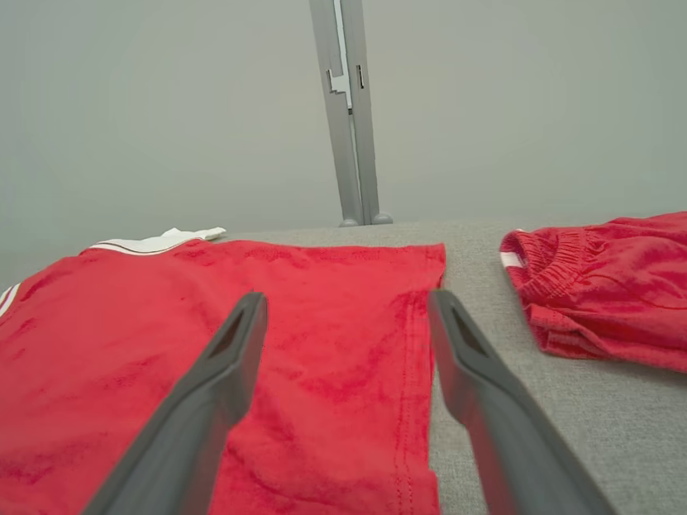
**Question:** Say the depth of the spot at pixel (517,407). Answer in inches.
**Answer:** 2.9 inches

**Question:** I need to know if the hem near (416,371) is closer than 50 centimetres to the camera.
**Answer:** yes

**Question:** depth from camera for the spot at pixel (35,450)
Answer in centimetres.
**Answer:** 20.9 centimetres

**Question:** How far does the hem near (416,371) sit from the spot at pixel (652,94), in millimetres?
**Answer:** 509 millimetres

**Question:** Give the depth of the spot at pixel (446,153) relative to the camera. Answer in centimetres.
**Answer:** 57.7 centimetres

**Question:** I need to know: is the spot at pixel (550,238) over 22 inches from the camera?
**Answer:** no

